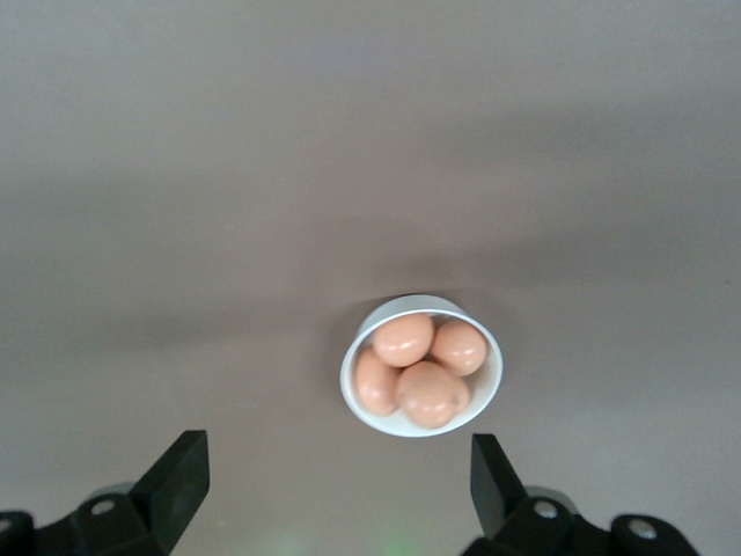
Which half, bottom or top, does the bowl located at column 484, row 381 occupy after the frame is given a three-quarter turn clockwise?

top

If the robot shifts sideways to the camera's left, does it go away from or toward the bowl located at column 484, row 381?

away from

